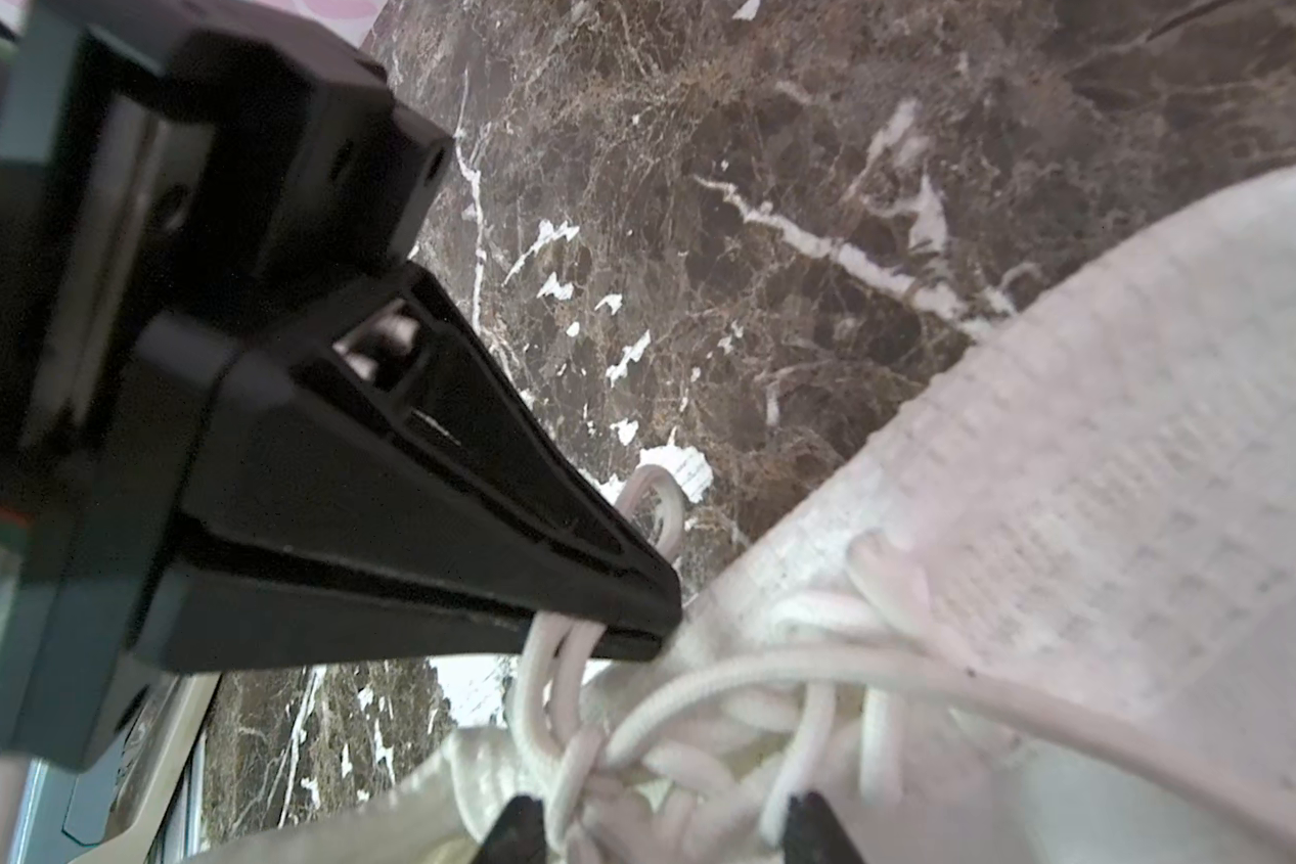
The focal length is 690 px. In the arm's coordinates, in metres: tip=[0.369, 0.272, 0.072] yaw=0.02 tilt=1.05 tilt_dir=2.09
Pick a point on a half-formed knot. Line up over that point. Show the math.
Half-formed knot: pixel (596, 772)
Where the gripper would land: (674, 833)
Error right in the image ≈ -0.011 m
Error up in the image ≈ 0.007 m
Image right, in the arm's axes = (cos(yaw), sin(yaw)) = (cos(0.02), sin(0.02)) = (1.000, 0.020)
Image up, in the arm's axes = (-sin(yaw), cos(yaw)) = (-0.020, 1.000)
Move = error right × image right + error up × image up = -0.011 × (1.000, 0.020) + 0.007 × (-0.020, 1.000) = (-0.011, 0.007) m
Goal = tip + move = (0.369, 0.272) + (-0.011, 0.007) = (0.358, 0.279) m
Length of the move = √((-0.011)² + 0.007²) = 0.013 m
Already lined up (within 0.02 m)? 0.013 < 0.02, so yes
